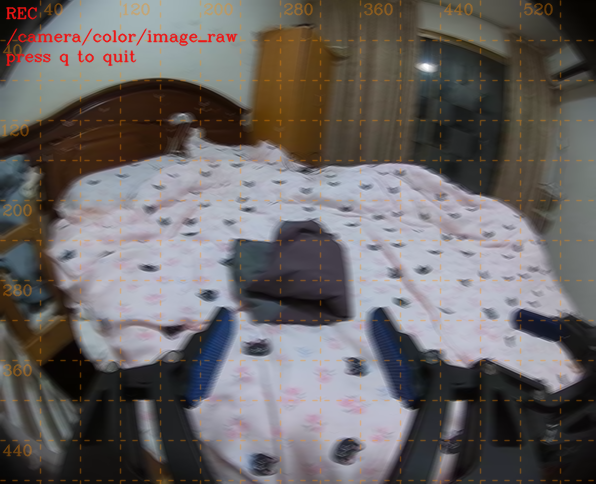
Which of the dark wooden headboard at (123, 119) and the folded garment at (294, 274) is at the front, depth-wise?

the folded garment

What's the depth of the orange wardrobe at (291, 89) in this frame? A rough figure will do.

1365 mm

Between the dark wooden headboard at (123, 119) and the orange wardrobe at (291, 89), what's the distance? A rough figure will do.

1153 mm

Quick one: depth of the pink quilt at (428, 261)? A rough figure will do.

539 mm

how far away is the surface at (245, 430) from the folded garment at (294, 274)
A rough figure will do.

207 mm

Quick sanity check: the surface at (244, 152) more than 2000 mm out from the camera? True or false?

false

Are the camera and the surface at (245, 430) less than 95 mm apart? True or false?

false

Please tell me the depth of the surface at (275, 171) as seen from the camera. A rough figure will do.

932 mm

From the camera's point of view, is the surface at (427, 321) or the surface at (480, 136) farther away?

the surface at (480, 136)

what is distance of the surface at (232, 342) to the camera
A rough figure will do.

265 mm

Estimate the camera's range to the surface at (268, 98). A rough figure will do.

1457 mm

